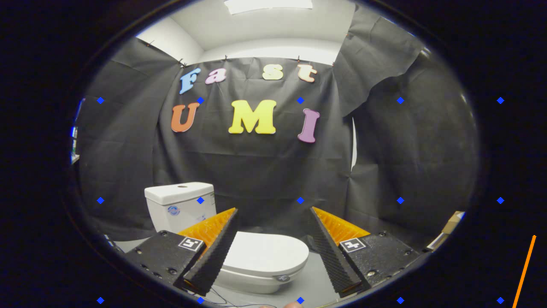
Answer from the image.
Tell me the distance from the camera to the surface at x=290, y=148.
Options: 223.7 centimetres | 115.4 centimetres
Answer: 115.4 centimetres
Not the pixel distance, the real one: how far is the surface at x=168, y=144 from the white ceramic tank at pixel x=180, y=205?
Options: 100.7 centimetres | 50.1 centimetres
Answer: 100.7 centimetres
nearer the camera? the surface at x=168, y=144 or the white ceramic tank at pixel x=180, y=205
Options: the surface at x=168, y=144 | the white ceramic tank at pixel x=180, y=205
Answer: the white ceramic tank at pixel x=180, y=205
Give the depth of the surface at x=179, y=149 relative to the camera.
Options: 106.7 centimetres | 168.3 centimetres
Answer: 106.7 centimetres
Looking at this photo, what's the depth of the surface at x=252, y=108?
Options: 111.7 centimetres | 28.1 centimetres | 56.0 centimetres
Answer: 111.7 centimetres
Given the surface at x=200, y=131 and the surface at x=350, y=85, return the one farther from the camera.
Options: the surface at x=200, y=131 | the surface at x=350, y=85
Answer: the surface at x=200, y=131
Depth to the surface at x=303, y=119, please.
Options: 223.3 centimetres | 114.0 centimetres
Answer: 114.0 centimetres
